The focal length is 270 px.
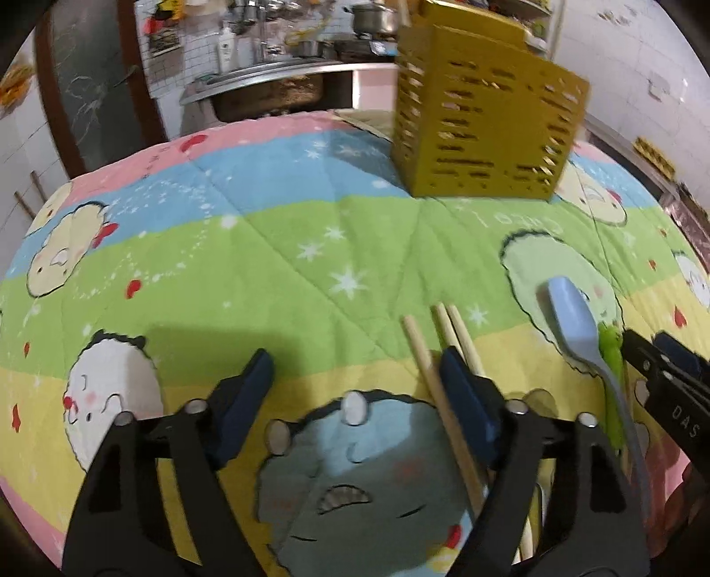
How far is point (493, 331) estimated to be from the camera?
12.2cm

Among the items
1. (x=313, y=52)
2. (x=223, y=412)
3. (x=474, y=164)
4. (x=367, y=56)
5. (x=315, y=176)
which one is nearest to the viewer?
(x=223, y=412)

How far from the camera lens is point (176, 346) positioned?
11.6 centimetres

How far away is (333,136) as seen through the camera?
0.799 feet

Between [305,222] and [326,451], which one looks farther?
[305,222]

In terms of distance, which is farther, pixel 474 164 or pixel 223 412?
pixel 474 164

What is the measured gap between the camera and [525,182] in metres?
0.191

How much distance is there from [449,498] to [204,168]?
298 mm

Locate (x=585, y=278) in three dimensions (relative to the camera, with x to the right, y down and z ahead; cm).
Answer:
(16.5, -0.3, 14.5)

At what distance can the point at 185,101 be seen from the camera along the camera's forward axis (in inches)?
22.61

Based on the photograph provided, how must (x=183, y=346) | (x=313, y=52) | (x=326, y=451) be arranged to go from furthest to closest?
(x=313, y=52), (x=183, y=346), (x=326, y=451)

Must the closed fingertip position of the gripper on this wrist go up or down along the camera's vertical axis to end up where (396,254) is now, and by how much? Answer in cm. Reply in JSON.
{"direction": "up", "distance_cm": 5.1}

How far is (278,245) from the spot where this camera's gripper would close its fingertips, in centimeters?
7.8

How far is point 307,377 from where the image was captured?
11.2 centimetres

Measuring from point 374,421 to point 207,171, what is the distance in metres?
0.243

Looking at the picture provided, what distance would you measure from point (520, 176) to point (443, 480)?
8.72 inches

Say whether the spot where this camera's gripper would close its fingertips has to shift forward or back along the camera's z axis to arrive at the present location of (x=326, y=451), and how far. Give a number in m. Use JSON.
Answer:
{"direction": "back", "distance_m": 0.038}

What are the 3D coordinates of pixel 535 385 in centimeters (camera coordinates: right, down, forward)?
(8.6, 4.9, 10.3)

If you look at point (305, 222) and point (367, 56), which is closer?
point (305, 222)

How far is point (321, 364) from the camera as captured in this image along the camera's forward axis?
0.379ft

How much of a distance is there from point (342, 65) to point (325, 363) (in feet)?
3.260

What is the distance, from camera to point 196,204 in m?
0.184

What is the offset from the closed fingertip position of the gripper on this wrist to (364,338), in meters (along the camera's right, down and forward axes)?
(0.005, -0.009, -0.007)

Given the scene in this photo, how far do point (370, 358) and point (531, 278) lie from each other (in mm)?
110

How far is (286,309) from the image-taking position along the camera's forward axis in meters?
0.132

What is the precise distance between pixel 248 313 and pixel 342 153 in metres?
0.166

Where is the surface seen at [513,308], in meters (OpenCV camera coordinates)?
(0.085, 0.014, 0.130)
